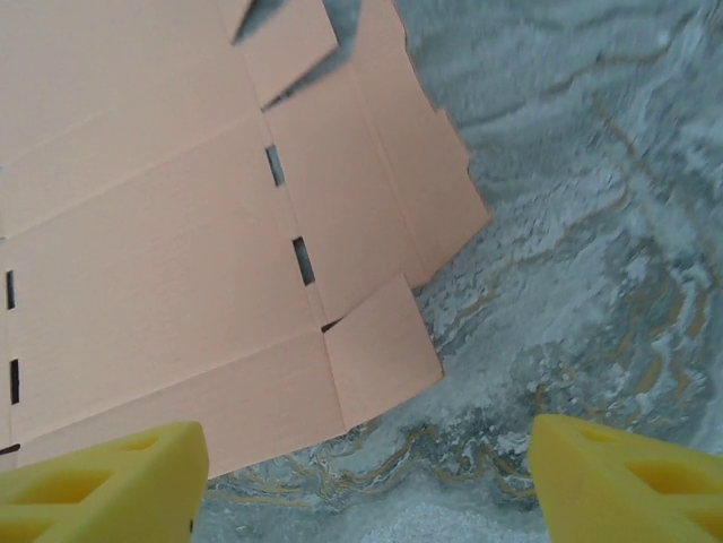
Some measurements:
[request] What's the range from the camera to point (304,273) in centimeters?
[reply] ~17.8 cm
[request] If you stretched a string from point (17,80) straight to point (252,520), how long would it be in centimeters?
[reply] ~25.6 cm
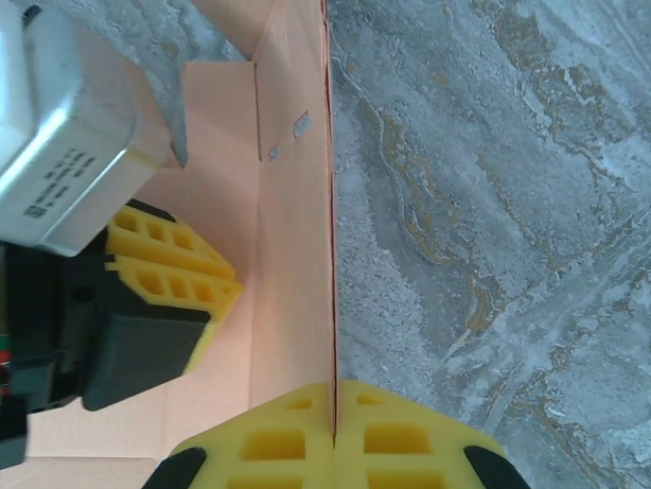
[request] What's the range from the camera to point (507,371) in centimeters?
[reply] ~21.3 cm
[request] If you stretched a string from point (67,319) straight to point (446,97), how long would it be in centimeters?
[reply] ~19.9 cm
